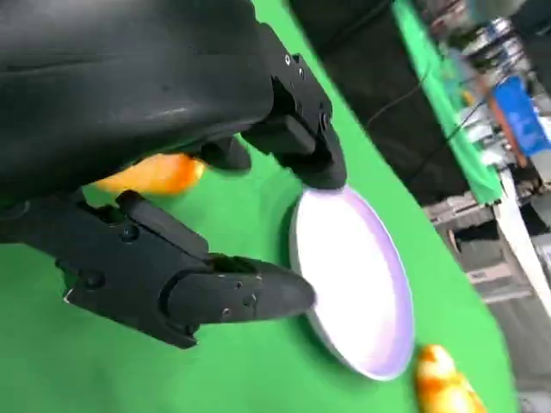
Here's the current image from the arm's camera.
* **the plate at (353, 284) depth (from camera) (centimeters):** 36
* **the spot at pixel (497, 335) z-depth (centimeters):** 70
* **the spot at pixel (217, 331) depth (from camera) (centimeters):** 22
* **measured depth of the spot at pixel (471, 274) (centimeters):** 137
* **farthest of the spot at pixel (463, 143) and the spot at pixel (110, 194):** spot at pixel (463, 143)
